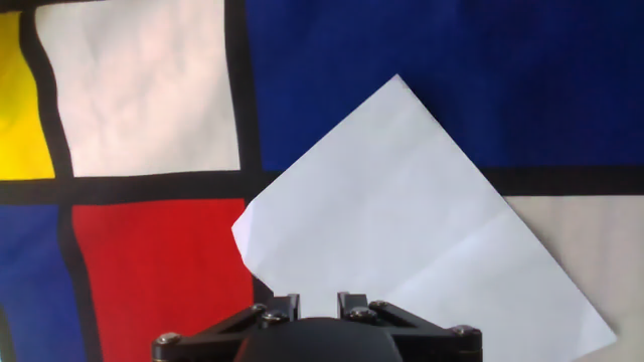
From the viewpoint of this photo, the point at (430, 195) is 15 inches away.
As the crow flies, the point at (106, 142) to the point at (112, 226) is 3 inches.
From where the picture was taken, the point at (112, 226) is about 17 inches away.
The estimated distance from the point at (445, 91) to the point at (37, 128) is 15 inches.
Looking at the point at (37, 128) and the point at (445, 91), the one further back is the point at (37, 128).
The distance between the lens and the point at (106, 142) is 17 inches.
